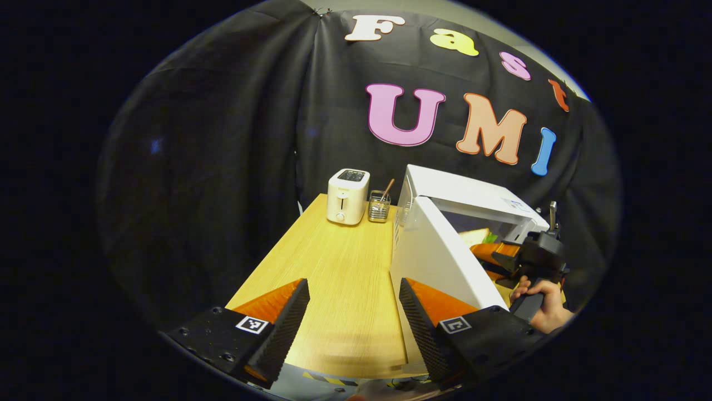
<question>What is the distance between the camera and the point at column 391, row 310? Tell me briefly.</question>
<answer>Depth: 31.1 centimeters.</answer>
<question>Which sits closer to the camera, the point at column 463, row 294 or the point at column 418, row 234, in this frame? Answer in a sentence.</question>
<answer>That's the point at column 463, row 294.</answer>
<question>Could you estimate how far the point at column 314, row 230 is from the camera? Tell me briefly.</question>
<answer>Roughly 54.6 centimeters.</answer>
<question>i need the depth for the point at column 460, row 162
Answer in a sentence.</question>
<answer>I'd say 64.5 centimeters.</answer>
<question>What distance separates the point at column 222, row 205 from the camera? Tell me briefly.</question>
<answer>Somewhere near 41.5 centimeters.</answer>
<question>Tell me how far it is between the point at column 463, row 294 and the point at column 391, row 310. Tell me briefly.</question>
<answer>About 24.6 centimeters apart.</answer>
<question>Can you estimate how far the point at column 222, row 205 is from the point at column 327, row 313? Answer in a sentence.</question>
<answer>It comes to 43.3 centimeters.</answer>
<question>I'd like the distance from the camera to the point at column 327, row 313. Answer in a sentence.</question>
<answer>The point at column 327, row 313 sits about 28.8 centimeters away.</answer>
